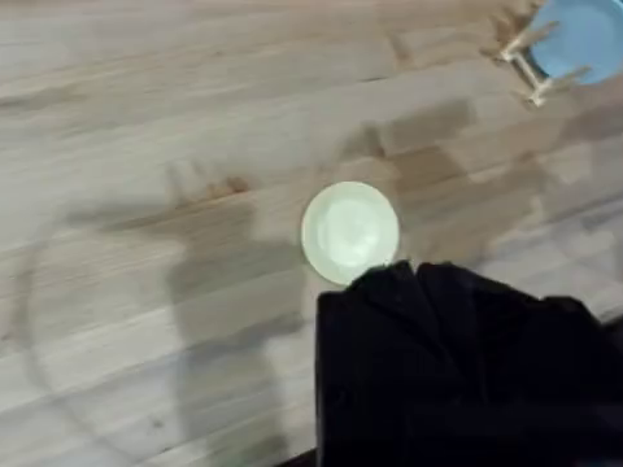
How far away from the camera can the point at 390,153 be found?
21.60 inches

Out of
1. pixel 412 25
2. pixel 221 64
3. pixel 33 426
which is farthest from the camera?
pixel 412 25

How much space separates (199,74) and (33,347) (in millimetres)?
309

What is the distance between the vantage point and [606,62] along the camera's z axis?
54.7 centimetres

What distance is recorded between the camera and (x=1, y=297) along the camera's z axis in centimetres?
42.6

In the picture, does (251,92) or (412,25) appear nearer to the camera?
(251,92)

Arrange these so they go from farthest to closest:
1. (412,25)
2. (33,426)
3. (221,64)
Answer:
(412,25) > (221,64) > (33,426)

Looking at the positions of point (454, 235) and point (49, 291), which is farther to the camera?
point (454, 235)

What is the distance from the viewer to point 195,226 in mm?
480

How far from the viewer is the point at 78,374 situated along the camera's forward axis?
443 millimetres

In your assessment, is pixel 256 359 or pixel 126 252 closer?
pixel 126 252

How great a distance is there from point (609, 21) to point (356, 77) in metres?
0.279

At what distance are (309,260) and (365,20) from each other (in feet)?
0.929

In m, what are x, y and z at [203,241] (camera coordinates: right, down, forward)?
(-0.111, 0.009, 0.482)

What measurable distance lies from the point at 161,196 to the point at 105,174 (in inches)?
2.18

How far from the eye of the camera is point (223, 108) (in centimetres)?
49.4

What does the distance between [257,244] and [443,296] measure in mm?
344

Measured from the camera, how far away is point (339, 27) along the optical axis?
53.7cm

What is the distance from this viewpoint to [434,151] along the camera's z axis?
566 millimetres

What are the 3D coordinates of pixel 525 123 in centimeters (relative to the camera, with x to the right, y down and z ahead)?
(27.2, -14.0, 60.8)

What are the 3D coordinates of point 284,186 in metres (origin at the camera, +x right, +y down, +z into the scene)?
(-0.029, -0.051, 0.510)

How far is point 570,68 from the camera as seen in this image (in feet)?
1.910
